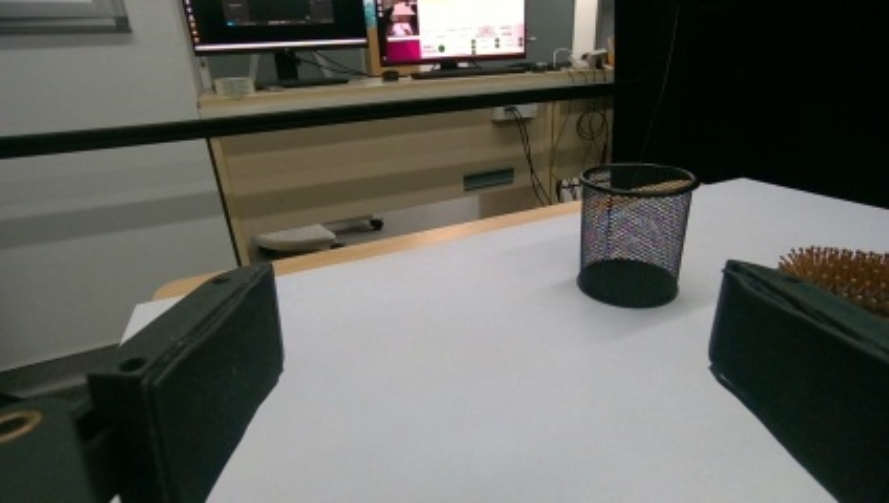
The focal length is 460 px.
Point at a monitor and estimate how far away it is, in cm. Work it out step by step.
Position in the image: (445, 34)
Opposite edges: (378, 34), (525, 34)
Apparent span = 525 - 378 = 147 px
True span ≈ 59.7 cm
Depth = focal length * true span / apparent span = 460 * 59.7 / 147 = 186.8 cm
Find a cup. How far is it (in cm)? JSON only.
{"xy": [638, 193], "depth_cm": 32.0}
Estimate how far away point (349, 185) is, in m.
1.50
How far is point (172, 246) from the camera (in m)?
1.32
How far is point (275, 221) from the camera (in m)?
1.46
